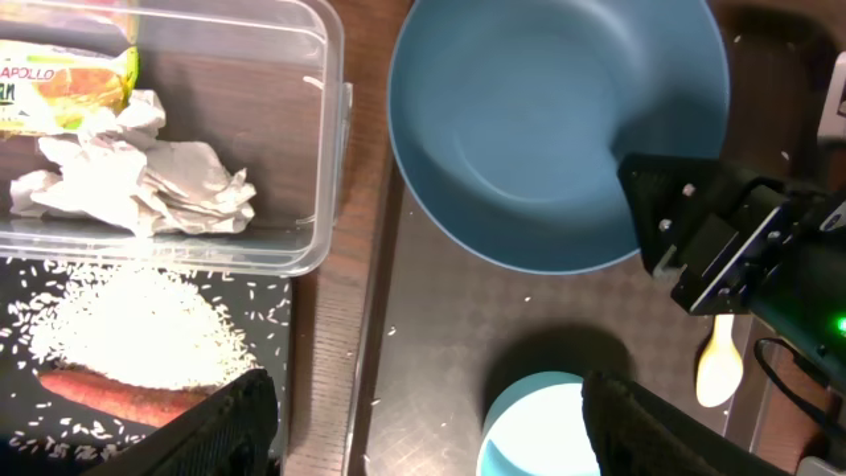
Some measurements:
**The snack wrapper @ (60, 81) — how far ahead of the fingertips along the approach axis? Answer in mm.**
211 mm

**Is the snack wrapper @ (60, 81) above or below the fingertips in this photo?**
above

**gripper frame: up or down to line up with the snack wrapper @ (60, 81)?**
up

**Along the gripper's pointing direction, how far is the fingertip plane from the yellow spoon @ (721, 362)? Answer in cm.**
17.3 cm

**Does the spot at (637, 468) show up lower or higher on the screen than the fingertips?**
lower

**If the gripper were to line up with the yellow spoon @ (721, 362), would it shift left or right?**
right

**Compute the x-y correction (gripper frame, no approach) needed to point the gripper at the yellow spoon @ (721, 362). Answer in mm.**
220 mm right / 150 mm down

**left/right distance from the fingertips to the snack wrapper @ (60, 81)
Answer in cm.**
22.9 cm left

